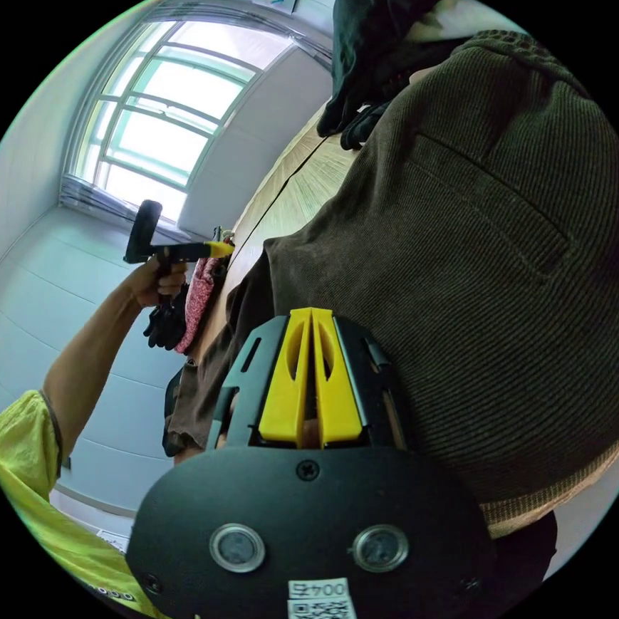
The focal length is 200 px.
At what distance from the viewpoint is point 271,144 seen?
1.548m

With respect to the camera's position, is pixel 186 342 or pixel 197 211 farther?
pixel 197 211

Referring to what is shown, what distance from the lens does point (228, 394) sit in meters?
0.069

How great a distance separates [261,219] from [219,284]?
1.078ft

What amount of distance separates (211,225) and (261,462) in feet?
8.312

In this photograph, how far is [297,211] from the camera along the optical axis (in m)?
0.390

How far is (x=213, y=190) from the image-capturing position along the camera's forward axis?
1.797 meters

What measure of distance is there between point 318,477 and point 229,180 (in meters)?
2.367

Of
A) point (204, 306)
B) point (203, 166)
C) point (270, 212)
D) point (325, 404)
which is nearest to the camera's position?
point (325, 404)

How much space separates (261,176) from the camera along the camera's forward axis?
1772 mm

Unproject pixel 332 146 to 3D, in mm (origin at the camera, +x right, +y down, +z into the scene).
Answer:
(54, -406, 400)

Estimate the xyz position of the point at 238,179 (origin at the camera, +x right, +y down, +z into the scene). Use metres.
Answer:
(-0.745, -1.363, 1.761)

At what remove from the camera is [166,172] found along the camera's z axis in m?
1.604

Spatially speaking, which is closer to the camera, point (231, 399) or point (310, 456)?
point (310, 456)

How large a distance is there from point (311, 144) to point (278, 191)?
21.8 centimetres

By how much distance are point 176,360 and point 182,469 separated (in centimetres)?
178.2

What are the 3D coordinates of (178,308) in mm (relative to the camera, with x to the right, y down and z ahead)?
(-659, -11, 876)

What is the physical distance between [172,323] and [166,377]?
0.788m

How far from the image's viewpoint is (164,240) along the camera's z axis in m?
1.946

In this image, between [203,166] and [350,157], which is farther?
[203,166]

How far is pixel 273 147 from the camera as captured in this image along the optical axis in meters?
1.573

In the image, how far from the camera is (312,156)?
0.494 meters

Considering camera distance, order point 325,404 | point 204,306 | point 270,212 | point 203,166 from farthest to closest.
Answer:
point 203,166 → point 204,306 → point 270,212 → point 325,404
